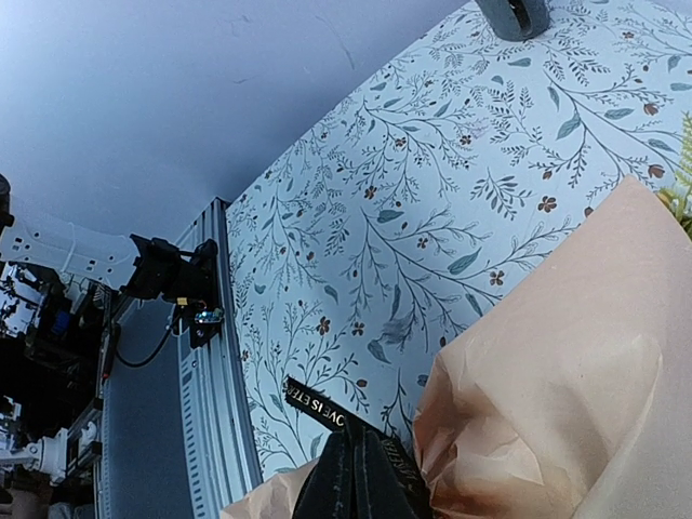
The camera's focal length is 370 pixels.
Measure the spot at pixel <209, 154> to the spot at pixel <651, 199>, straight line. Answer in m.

0.671

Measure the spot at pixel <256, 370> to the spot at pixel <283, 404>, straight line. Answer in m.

0.067

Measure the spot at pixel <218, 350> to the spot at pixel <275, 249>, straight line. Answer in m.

0.162

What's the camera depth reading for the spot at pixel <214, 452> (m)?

0.395

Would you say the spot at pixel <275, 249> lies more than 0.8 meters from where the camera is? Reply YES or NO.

NO.

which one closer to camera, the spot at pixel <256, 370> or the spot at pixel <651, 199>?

spot at pixel <651, 199>

